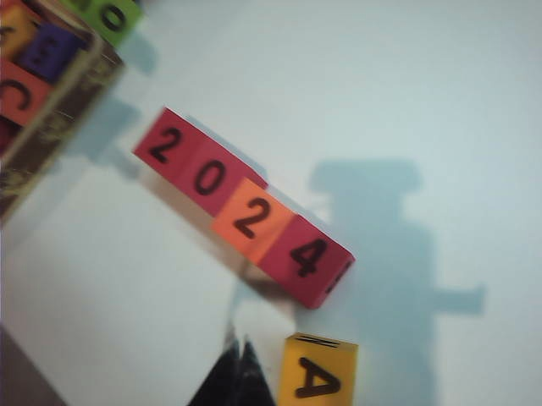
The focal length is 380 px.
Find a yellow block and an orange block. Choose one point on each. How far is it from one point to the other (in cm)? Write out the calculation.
Yellow block: at (318, 364), depth ≈ 26.6 cm
Orange block: at (252, 219), depth ≈ 29.9 cm
Difference across the image ≈ 10.9 cm
Depth difference = 29.9 − 26.6 = 3.3 cm
Distance = √(difference across the image² + depth difference²) = √(10.9² + 3.3²) = 11.4 cm
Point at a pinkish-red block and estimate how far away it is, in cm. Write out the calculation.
Location: (306, 261)
Opposite edges: (277, 240), (335, 285)
Size in pixels = √((335 − 277)² + (285 − 240)²) = 73 px
True size ≈ 5.3 cm
Depth = focal length × true size ÷ size in pixels = 380 × 5.3 ÷ 73 = 27.6 cm
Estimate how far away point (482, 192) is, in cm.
30.9
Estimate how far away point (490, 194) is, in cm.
30.7
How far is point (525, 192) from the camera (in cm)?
30.1
